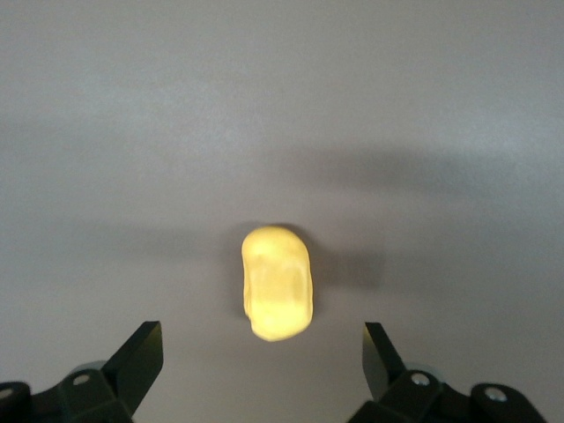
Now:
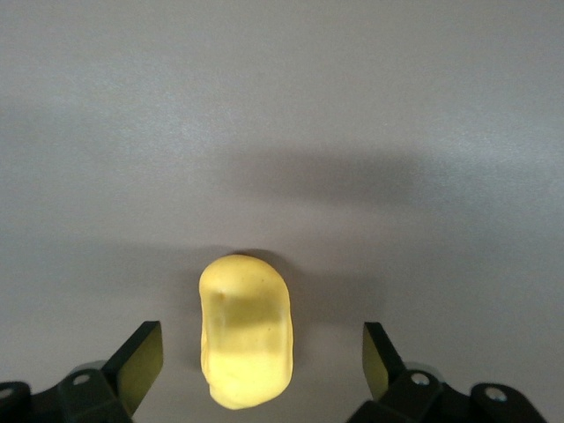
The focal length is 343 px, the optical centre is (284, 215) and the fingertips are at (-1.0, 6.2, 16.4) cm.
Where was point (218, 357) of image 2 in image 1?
[257, 301]
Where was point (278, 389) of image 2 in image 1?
[303, 326]
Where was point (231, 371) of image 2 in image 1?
[268, 308]
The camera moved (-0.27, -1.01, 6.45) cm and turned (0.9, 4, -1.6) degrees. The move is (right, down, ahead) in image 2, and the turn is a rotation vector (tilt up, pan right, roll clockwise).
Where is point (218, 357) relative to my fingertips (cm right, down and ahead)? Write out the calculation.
Same point in image 1: (257, 301)
Lens distortion: small
Without the rotation = (257, 301) rotated by (-0.9, -4, 1.6) degrees = (230, 306)
Disparity in y = 306 − 357 = -51 px
Pixels from centre = 306 − 215 = 91 px
Depth = (focal length × move down − pixels from centre × move ahead) ÷ disparity = (343 × (-1.01) − 91 × 6.45) ÷ (-51) = (-346.43 − 586.95) ÷ (-51) = -933.38 ÷ (-51) = 18.3 cm
Right of the camera = (x − centre x) × depth ÷ focal length = (218 − 284) × 18.3 ÷ 343 = -3.5 cm
Down from the camera = (y − centre y) × depth ÷ focal length = (357 − 215) × 18.3 ÷ 343 = 7.6 cm
From the fingertips = (right, down, depth) − fingertips = (-3.5, 7.6, 18.3) − (-1.0, 6.2, 16.4) = (-2.5, 1.4, 1.9) cm
Would the fingertips close on that exact spot? no
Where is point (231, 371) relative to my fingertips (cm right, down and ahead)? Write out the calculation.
Same point in image 1: (268, 308)
Lens distortion: small
Without the rotation = (268, 308) rotated by (-0.9, -4, 1.6) degrees = (241, 314)
Disparity in y = 314 − 371 = -57 px
Pixels from centre = 314 − 215 = 99 px
Depth = (focal length × move down − pixels from centre × move ahead) ÷ disparity = (343 × (-1.01) − 99 × 6.45) ÷ (-57) = (-346.43 − 638.55) ÷ (-57) = -984.98 ÷ (-57) = 17.3 cm
Right of the camera = (x − centre x) × depth ÷ focal length = (231 − 284) × 17.3 ÷ 343 = -2.7 cm
Down from the camera = (y − centre y) × depth ÷ focal length = (371 − 215) × 17.3 ÷ 343 = 7.9 cm
From the fingertips = (right, down, depth) − fingertips = (-2.7, 7.9, 17.3) − (-1.0, 6.2, 16.4) = (-1.7, 1.7, 0.9) cm
Would the fingertips close on that exact spot? maybe
